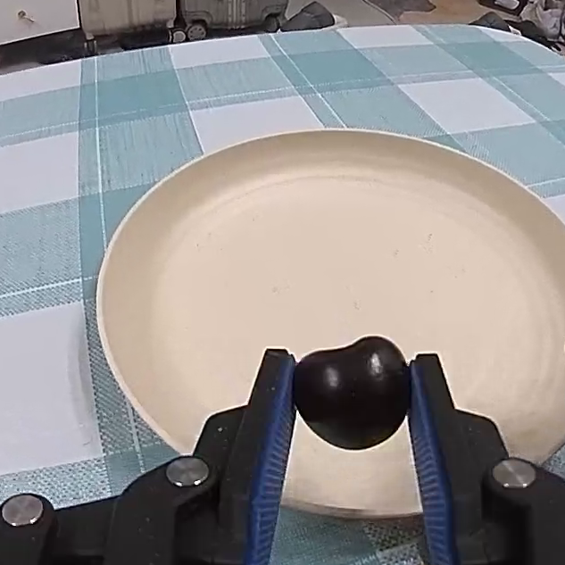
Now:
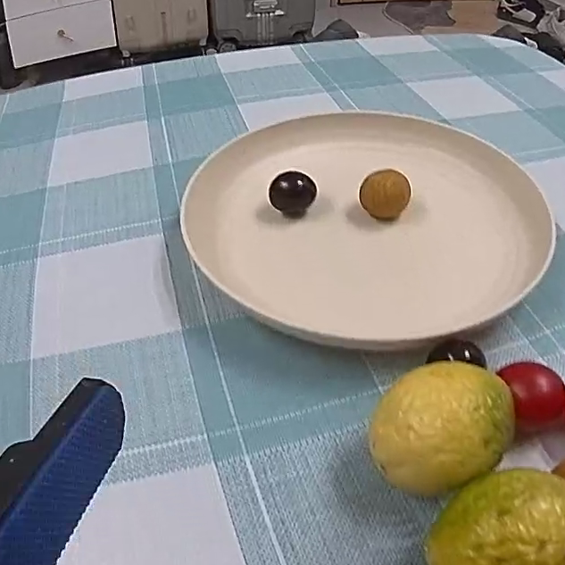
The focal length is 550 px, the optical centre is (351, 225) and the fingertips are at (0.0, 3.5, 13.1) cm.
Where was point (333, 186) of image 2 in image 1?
[308, 238]
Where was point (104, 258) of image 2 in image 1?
[10, 333]
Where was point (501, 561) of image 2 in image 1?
out of view
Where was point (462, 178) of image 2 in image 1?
[473, 220]
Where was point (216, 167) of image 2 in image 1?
[152, 211]
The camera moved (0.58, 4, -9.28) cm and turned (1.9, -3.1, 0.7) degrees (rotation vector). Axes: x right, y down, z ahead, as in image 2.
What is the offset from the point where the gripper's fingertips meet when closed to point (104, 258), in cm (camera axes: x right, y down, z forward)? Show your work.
Match in image 1: (10, 333)
Lens distortion: too large to triangulate
Depth: about 31.3 cm
Right of the camera: about -15.1 cm
Down from the camera: about 2.0 cm
From the fingertips = (right, down, depth) - fingertips = (-15.1, 2.0, 31.3) - (0.0, 3.5, 13.1) = (-15.1, -1.5, 18.2) cm
Is that point where the fingertips would close? no
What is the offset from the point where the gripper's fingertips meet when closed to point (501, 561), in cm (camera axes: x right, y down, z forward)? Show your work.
Match in image 1: out of view, so can't triangulate
Depth: about 14.4 cm
Right of the camera: about 4.7 cm
Down from the camera: about 10.5 cm
From the fingertips = (right, down, depth) - fingertips = (4.7, 10.5, 14.4) - (0.0, 3.5, 13.1) = (4.7, 7.0, 1.3) cm
Is that point where the fingertips would close? no
